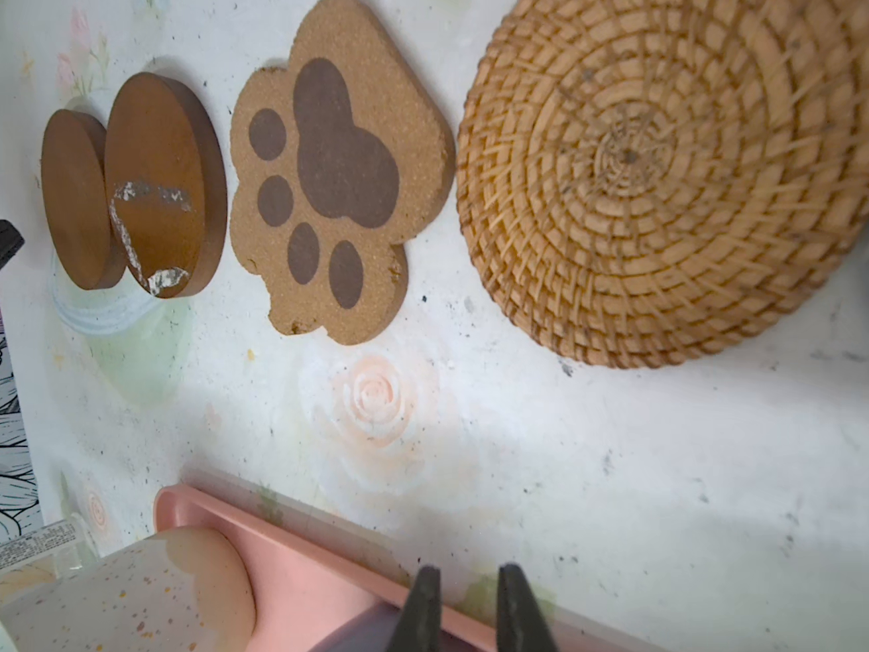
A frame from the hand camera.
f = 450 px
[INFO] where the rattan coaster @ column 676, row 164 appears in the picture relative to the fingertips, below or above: Above.
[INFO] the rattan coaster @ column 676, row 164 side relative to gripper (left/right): Right.
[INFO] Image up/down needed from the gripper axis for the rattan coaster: Up.
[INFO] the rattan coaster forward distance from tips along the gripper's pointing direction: 5.7 centimetres.
